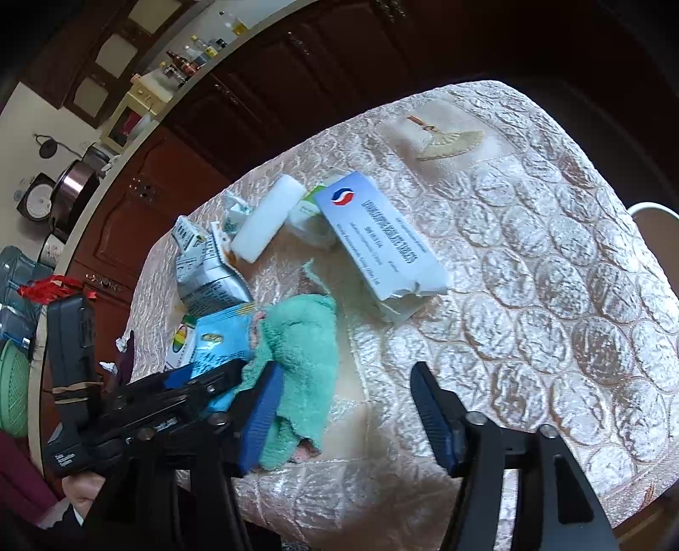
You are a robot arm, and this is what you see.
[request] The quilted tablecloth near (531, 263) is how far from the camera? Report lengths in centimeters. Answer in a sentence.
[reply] It's about 12.7 centimetres away.
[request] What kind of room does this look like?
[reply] It looks like a kitchen, with dark wooden cabinets and a counter in the background.
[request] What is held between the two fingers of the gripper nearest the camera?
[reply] Nothing
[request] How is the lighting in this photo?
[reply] The lighting is uneven, with shiny reflections near the middle and dark areas toward the top and corners.
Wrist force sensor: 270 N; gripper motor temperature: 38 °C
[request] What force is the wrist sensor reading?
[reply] The wrist force sensor reads 270 N.
